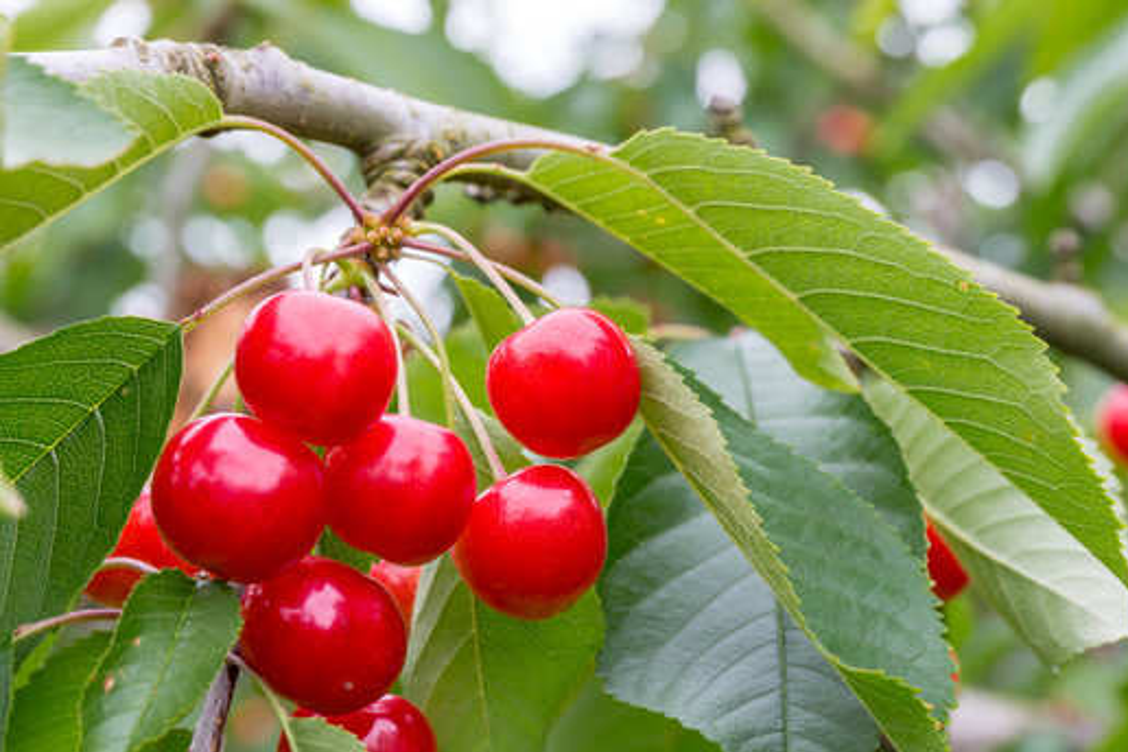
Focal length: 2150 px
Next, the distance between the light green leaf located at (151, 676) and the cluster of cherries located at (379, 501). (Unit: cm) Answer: 3.4
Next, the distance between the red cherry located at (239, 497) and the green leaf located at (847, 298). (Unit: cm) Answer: 8.1
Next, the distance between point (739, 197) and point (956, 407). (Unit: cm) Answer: 3.9
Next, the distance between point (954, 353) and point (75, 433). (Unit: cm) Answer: 11.1
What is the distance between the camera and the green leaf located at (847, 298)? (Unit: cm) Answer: 27.9
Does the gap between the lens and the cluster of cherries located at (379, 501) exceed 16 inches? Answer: no
